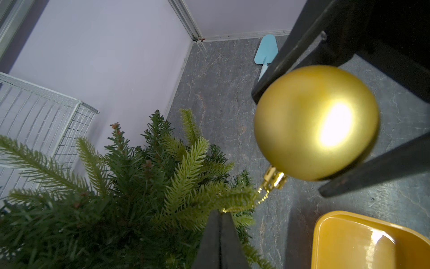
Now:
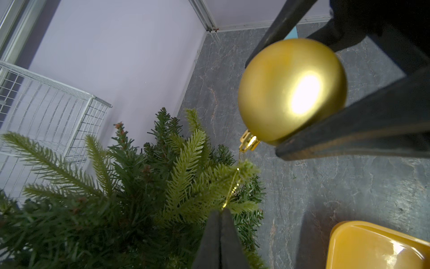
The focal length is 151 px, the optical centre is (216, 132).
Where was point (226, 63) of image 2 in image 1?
[213, 71]
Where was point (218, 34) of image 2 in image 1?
[204, 44]
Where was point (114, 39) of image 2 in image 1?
[101, 47]
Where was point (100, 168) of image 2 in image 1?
[93, 171]
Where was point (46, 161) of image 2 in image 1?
[36, 163]
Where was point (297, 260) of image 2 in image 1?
[286, 255]
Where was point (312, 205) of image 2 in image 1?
[297, 201]
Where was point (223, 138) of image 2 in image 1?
[212, 142]
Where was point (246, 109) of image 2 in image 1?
moved
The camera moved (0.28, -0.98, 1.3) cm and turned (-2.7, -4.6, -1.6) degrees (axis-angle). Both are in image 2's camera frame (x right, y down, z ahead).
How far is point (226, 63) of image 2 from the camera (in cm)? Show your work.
Match in image 1: (213, 71)
Lens distortion: small
Without the rotation = (213, 71) rotated by (2.7, 4.6, 1.6) degrees = (227, 63)
Parallax in x = 227 − 226 = 1 px, too small to triangulate
Depth ≈ 52.9 cm
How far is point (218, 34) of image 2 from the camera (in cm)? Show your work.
Match in image 1: (204, 44)
Lens distortion: small, but non-square pixels can throw off triangulation
Depth ≈ 58.5 cm
